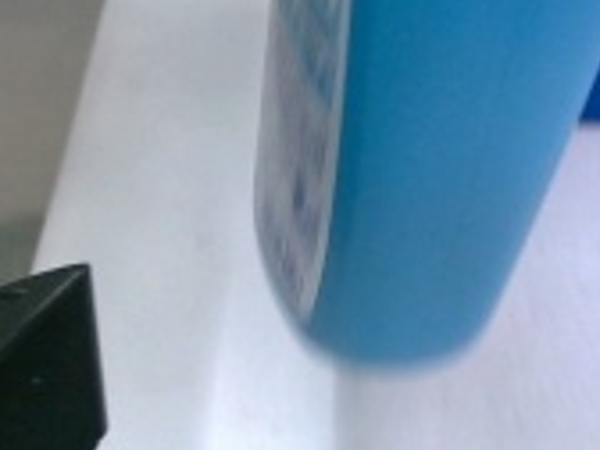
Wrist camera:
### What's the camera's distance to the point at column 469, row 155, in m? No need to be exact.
0.11 metres

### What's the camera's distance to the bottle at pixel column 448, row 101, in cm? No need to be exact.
10 centimetres

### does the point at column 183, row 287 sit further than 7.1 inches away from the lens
yes

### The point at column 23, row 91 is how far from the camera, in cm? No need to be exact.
127 centimetres

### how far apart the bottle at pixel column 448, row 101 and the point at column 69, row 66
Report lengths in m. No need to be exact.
1.30 metres

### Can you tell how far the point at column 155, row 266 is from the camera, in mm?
288 millimetres

